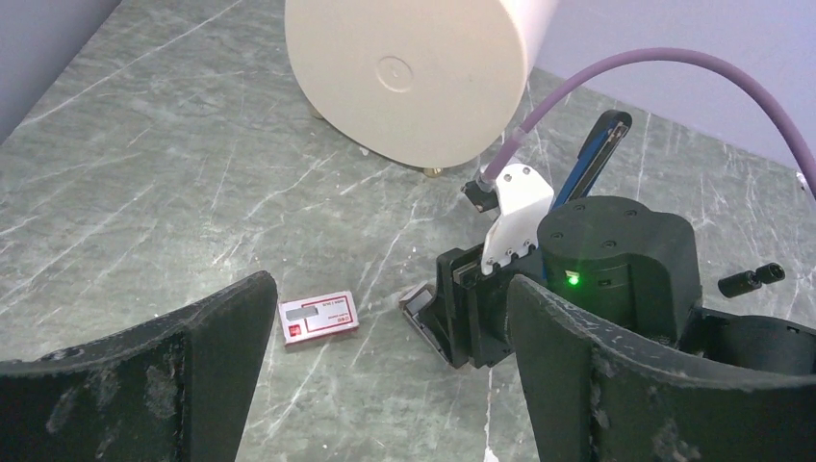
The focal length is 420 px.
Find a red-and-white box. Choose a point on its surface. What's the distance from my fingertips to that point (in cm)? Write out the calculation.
Where the fingertips would meet: pixel (389, 282), depth ~ 14.9 cm
Red-and-white box: pixel (318, 317), depth ~ 38.1 cm
Forward = object depth - fingertip depth = 38.1 - 14.9 = 23.2 cm
Right of the fingertips ~ -7.5 cm
Down from the fingertips ~ 5.9 cm
Distance = sqrt(forward**2 + right**2 + down**2) = sqrt(23.2**2 + (-7.5)**2 + 5.9**2) = 25.1 cm
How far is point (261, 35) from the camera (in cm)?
52.9
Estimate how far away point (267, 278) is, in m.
0.14
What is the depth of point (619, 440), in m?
0.07
